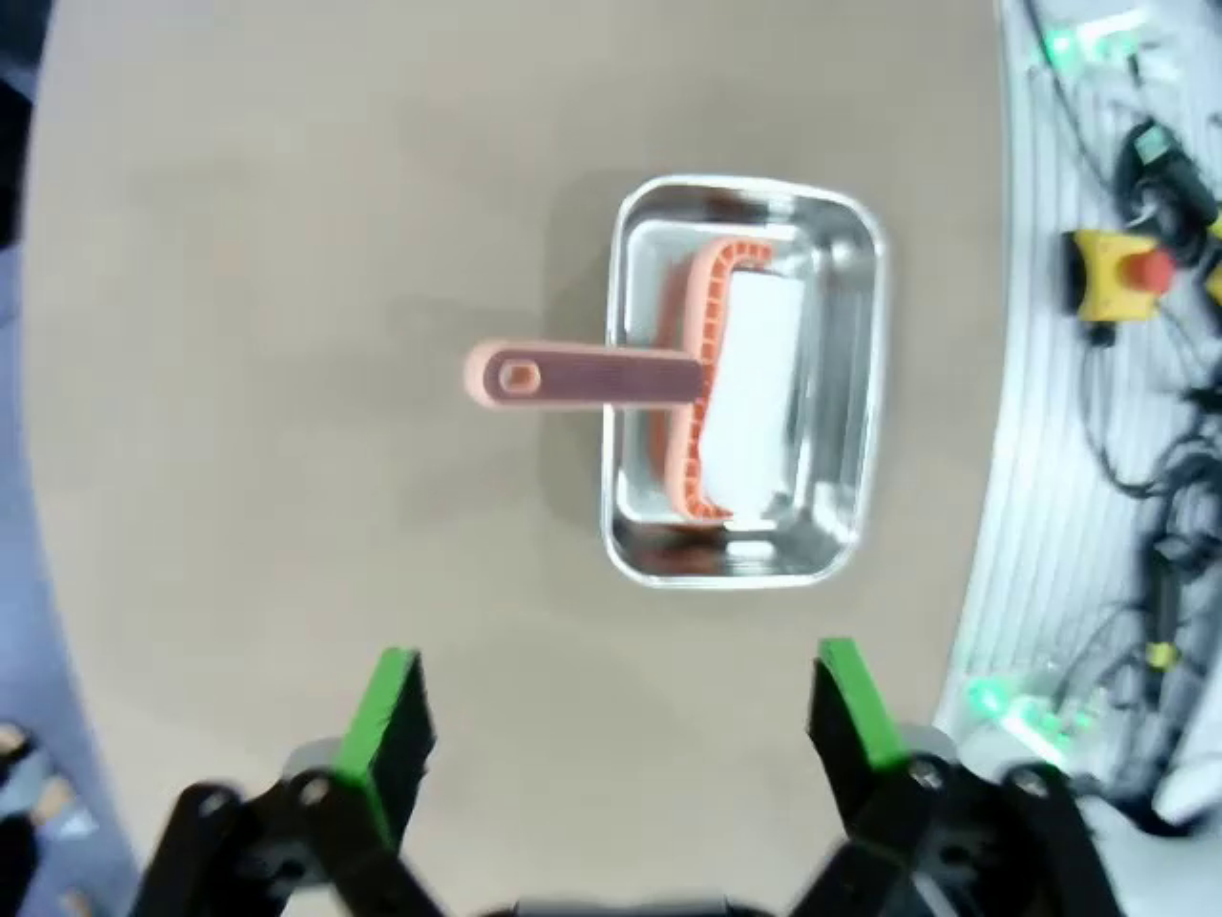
Edge to edge, the salmon-pink handle at (x=510, y=373) spans 1 in.
The salmon-pink handle at (x=510, y=373) is at a depth of 10 in.
